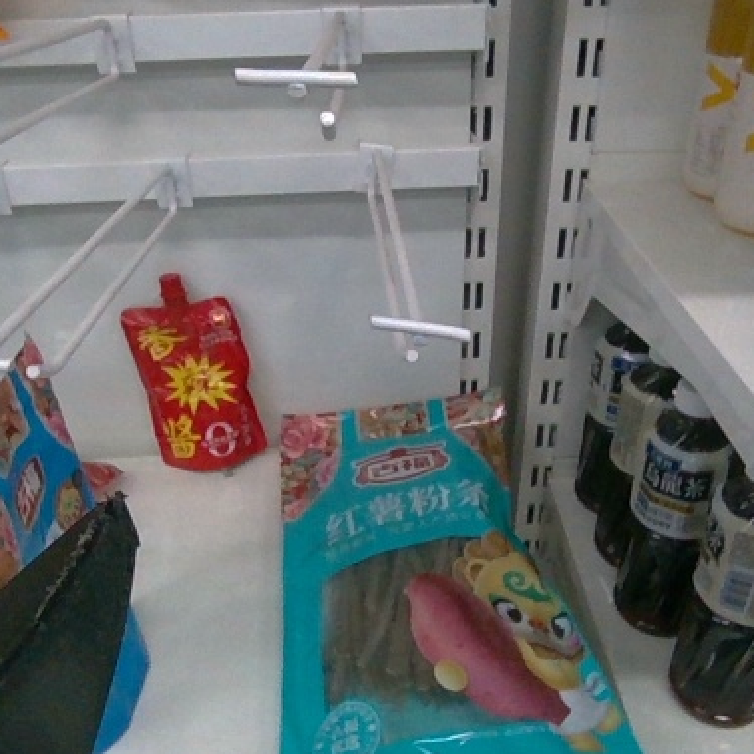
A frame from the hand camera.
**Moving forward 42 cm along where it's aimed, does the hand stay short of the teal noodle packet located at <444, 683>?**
No

